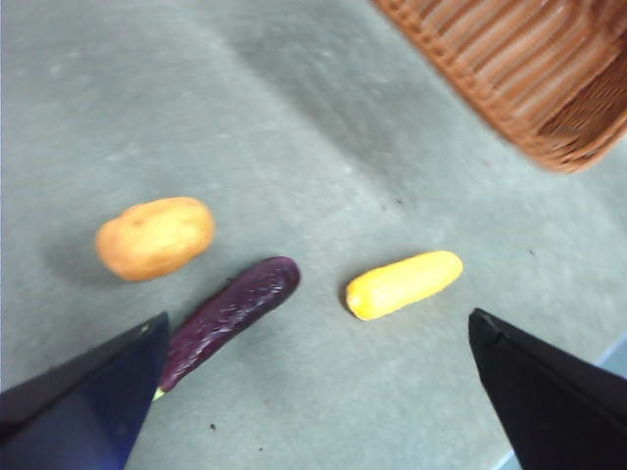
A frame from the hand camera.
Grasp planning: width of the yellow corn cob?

The yellow corn cob measures 0.038m across.

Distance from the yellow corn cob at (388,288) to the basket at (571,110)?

The basket at (571,110) and the yellow corn cob at (388,288) are 0.218m apart.

